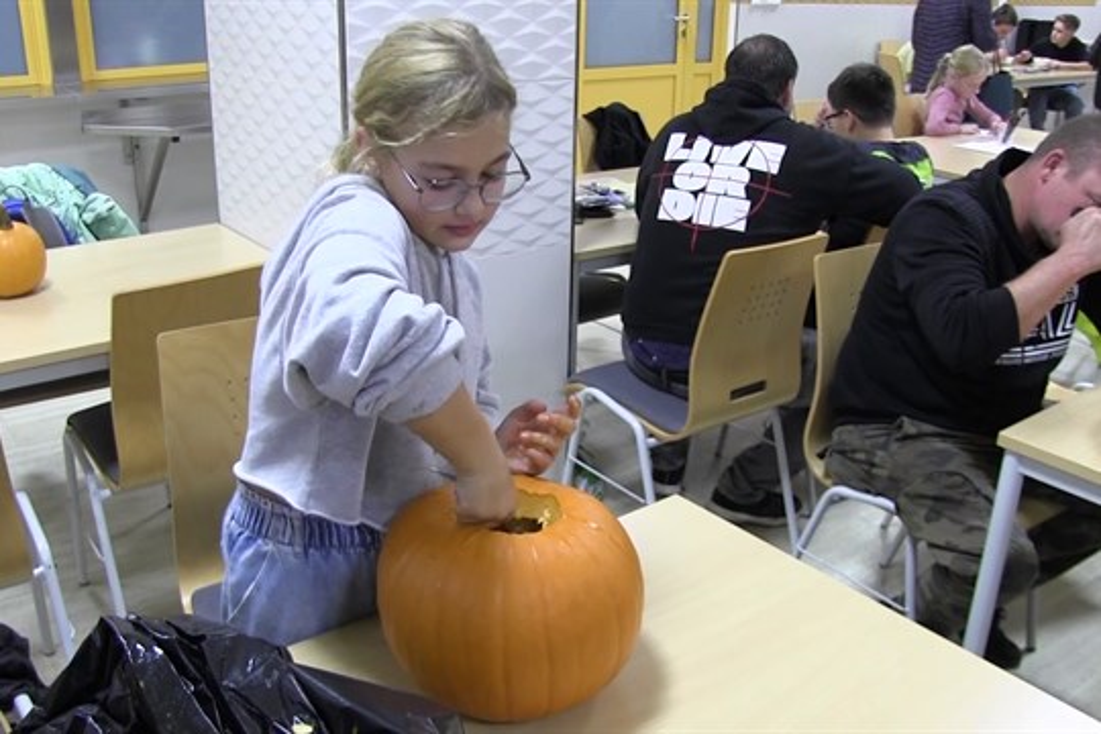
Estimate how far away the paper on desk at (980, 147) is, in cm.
443.4
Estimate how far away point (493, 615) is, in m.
1.042
